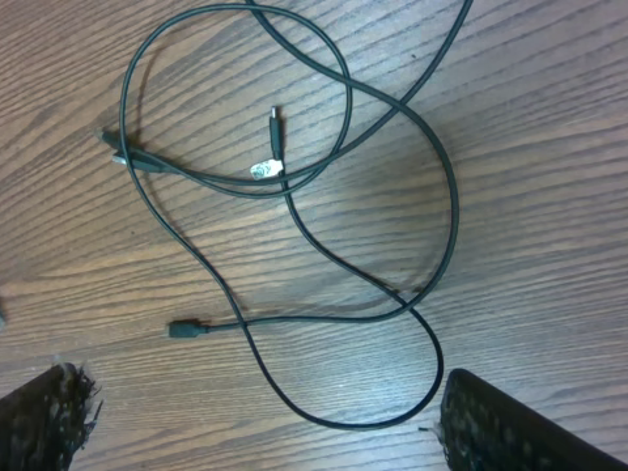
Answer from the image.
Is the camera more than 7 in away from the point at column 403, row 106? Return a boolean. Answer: True
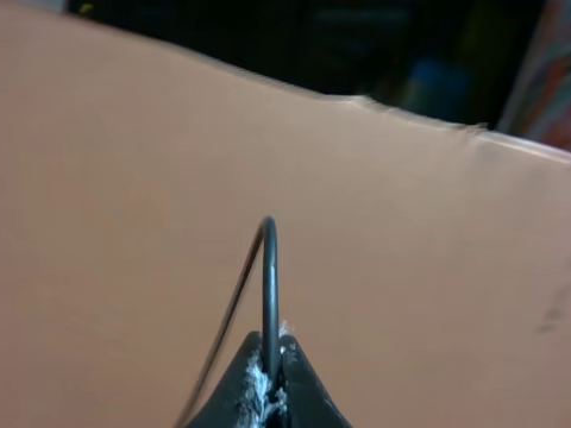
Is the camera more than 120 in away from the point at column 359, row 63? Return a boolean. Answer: False
